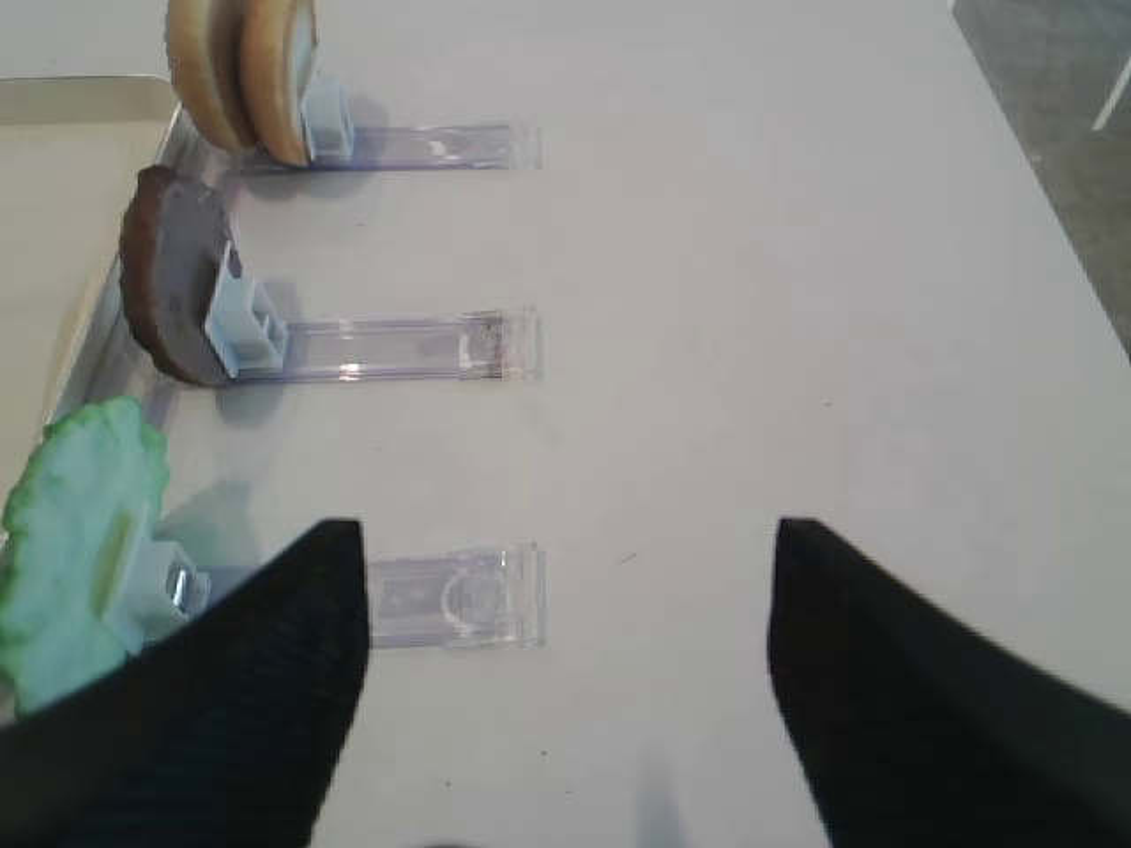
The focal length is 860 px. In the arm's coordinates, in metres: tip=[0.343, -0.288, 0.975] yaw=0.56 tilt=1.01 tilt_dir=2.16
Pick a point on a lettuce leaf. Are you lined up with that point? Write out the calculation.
Lettuce leaf: at (80, 532)
Going straight down, the gripper lands at: (582, 835)
Offset right in the picture ≈ -0.154 m
Offset up in the picture ≈ 0.073 m
Picture right, in the arm's axes = (cos(yaw), sin(yaw)) = (cos(0.56), sin(0.56)) = (0.847, 0.531)
Picture up, in the arm's axes = (-sin(yaw), cos(yaw)) = (-0.531, 0.847)
Move = offset right × picture right + offset up × picture up = -0.154 × (0.847, 0.531) + 0.073 × (-0.531, 0.847) = (-0.169, -0.020) m
Goal = tip + move = (0.343, -0.288) + (-0.169, -0.020) = (0.174, -0.308) m
Length of the move = √((-0.169)² + (-0.020)²) = 0.170 m
Lined up (within 0.02 m)? 0.170 ≥ 0.02, so no
